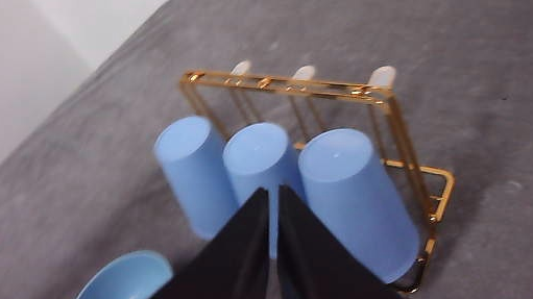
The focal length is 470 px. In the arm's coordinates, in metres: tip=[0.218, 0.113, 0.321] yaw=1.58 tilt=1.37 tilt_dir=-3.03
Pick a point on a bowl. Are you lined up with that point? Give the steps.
Bowl: pixel (122, 290)
Going straight down, the gripper lands: below the image
Offset right in the image ≈ -0.295 m
Offset up in the image ≈ 0.207 m
Image right, in the arm's axes = (cos(yaw), sin(yaw)) = (cos(1.58), sin(1.58)) = (-0.009, 1.000)
Image up, in the arm's axes = (-sin(yaw), cos(yaw)) = (-1.000, -0.009)
Move = offset right × image right + offset up × image up = -0.295 × (-0.009, 1.000) + 0.207 × (-1.000, -0.009) = (-0.204, -0.297) m
New position = tip + move = (0.218, 0.113) + (-0.204, -0.297) = (0.014, -0.184) m
Length of the move = √((-0.204)² + (-0.297)²) = 0.360 m
Lined up (within 0.02 m)? 0.360 ≥ 0.02, so no
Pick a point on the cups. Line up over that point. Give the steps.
Cups: pixel (353, 196)
Going straight down, the gripper lands: below the image
Offset right in the image ≈ -0.015 m
Offset up in the image ≈ 0.147 m
Image right, in the arm's axes = (cos(yaw), sin(yaw)) = (cos(1.58), sin(1.58)) = (-0.009, 1.000)
Image up, in the arm's axes = (-sin(yaw), cos(yaw)) = (-1.000, -0.009)
Move = offset right × image right + offset up × image up = -0.015 × (-0.009, 1.000) + 0.147 × (-1.000, -0.009) = (-0.147, -0.016) m
New position = tip + move = (0.218, 0.113) + (-0.147, -0.016) = (0.071, 0.097) m
Length of the move = √((-0.147)² + (-0.016)²) = 0.148 m
Lined up before moving (within 0.02 m)? 0.148 ≥ 0.02, so no
